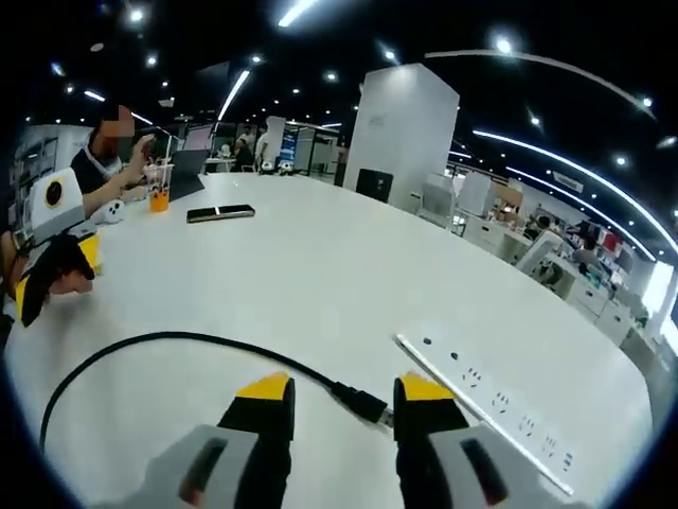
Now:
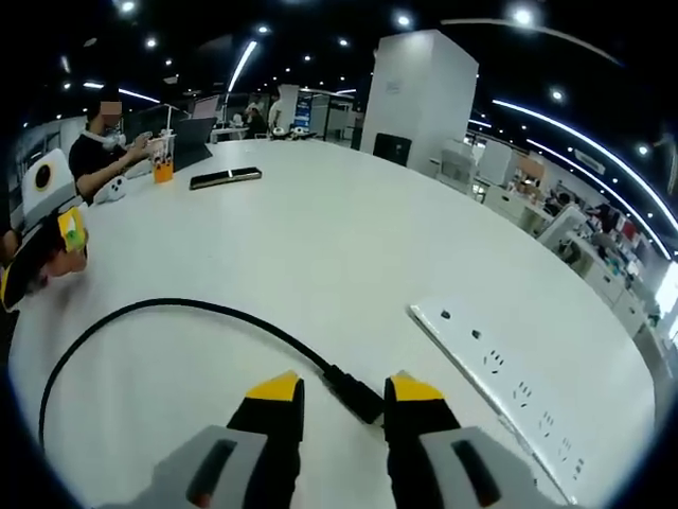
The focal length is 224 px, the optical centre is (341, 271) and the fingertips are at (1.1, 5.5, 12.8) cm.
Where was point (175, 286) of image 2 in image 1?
[176, 315]
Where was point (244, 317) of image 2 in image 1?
[243, 347]
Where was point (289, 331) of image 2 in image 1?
[286, 354]
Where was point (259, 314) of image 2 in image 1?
[256, 343]
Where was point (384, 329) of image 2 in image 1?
[372, 353]
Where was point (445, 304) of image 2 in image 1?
[426, 330]
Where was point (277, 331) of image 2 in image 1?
[275, 354]
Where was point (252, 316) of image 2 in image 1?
[251, 345]
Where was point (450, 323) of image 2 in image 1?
[432, 348]
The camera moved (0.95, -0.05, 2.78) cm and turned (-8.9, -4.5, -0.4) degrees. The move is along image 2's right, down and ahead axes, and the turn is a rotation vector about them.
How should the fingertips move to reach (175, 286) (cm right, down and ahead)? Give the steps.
Same point in image 1: (176, 315)
Lens distortion: too large to triangulate
Depth by eye ≈ 16.3 cm
Right of the camera ≈ -15.2 cm
Down from the camera ≈ 1.4 cm
Offset = (right, down, depth) − fingertips = (-15.2, 1.4, 16.3) − (1.1, 5.5, 12.8) = (-16.3, -4.1, 3.5) cm
Between the fingers? no
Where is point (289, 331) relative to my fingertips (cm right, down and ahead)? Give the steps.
Same point in image 1: (286, 354)
Lens distortion: too large to triangulate
Depth by eye ≈ 15.3 cm
Right of the camera ≈ -3.7 cm
Down from the camera ≈ 4.3 cm
Offset = (right, down, depth) − fingertips = (-3.7, 4.3, 15.3) − (1.1, 5.5, 12.8) = (-4.8, -1.2, 2.5) cm
Between the fingers? no
